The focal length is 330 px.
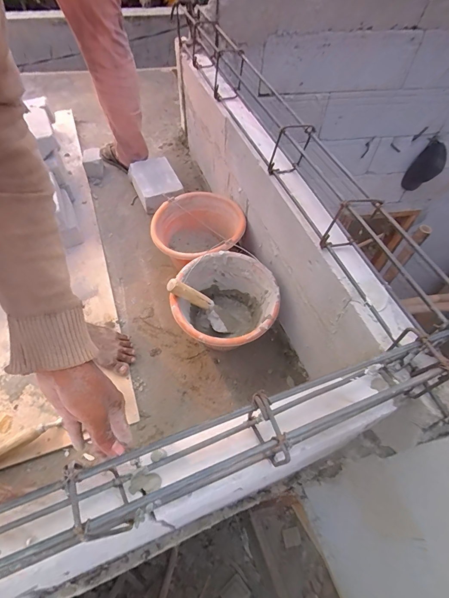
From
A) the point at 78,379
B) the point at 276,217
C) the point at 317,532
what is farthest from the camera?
the point at 317,532

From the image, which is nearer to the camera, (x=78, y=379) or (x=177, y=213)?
(x=78, y=379)

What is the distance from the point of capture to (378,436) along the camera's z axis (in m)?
0.585

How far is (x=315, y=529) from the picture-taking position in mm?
1049

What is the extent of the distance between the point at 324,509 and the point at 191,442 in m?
0.805

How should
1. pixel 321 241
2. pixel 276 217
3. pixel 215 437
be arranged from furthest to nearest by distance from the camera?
pixel 276 217 > pixel 321 241 > pixel 215 437

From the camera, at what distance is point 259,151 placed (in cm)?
76.2

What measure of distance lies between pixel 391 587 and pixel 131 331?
93.3 centimetres

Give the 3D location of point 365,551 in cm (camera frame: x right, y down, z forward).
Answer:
(37.8, 68.0, 89.4)

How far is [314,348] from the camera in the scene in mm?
751

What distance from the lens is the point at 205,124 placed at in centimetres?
103.9

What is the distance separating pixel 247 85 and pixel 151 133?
26.29 inches

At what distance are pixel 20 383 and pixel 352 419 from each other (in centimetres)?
76.6

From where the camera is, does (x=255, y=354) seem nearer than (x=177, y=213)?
Yes

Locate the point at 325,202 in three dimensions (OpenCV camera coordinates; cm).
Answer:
(20.0, -19.1, 65.9)

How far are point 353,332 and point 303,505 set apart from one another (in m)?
0.789

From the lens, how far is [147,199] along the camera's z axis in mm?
1100

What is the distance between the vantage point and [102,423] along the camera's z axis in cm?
36.6

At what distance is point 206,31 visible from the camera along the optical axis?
1.004 metres

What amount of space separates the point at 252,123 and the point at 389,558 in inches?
45.49

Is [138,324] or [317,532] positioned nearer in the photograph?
[138,324]

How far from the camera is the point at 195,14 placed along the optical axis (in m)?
1.009

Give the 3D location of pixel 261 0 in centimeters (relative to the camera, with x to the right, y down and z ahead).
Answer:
(11.8, -94.5, 105.3)
